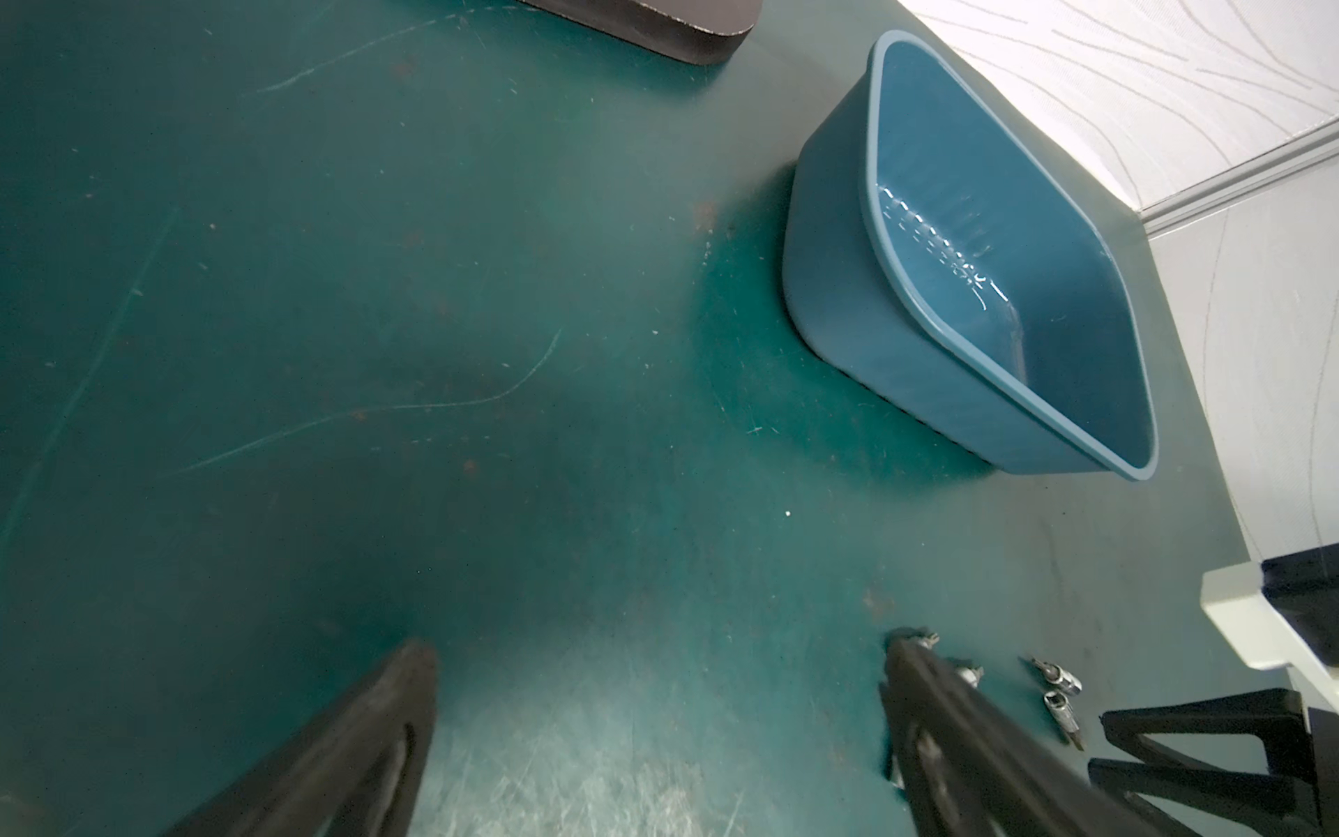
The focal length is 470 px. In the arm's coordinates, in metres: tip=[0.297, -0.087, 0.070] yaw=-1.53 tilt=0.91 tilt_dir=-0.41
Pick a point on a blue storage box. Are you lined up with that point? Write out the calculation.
Blue storage box: at (955, 286)
Going straight down, the gripper lands at: (569, 639)
Error right in the picture ≈ 0.246 m
Error up in the picture ≈ 0.184 m
Picture right, in the arm's axes = (cos(yaw), sin(yaw)) = (cos(-1.53), sin(-1.53)) = (0.041, -0.999)
Picture up, in the arm's axes = (-sin(yaw), cos(yaw)) = (0.999, 0.041)
Move = error right * picture right + error up * picture up = 0.246 * (0.041, -0.999) + 0.184 * (0.999, 0.041) = (0.194, -0.238) m
Target = tip + move = (0.297, -0.087) + (0.194, -0.238) = (0.491, -0.325) m
Length of the move = sqrt(0.194^2 + (-0.238)^2) = 0.307 m
Lined up (within 0.02 m)? 0.307 >= 0.02, so no
